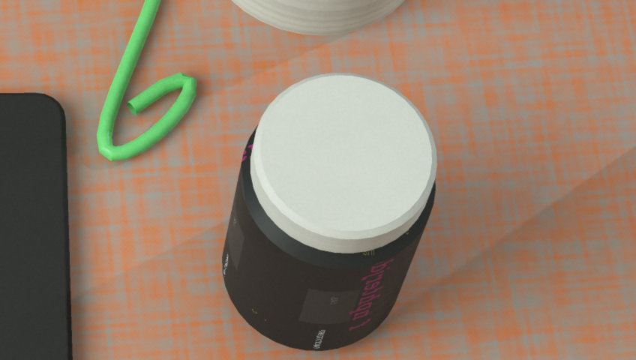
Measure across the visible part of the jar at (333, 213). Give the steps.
Actual span: about 6.3 cm
Opposite edges: (238, 176), (417, 246)
Span in the image = sqrt((417 - 238)^2 + (246 - 176)^2) = 192 px
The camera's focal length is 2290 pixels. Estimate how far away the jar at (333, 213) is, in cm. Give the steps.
Depth = focal length * actual span / span in the image = 2290 * 6.3 / 192 = 75.1 cm
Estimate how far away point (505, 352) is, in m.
0.82
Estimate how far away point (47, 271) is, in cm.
80.3
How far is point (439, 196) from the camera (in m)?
0.84
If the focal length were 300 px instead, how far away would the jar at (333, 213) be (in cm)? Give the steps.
Depth = focal length * actual span / span in the image = 300 * 6.3 / 192 = 9.8 cm
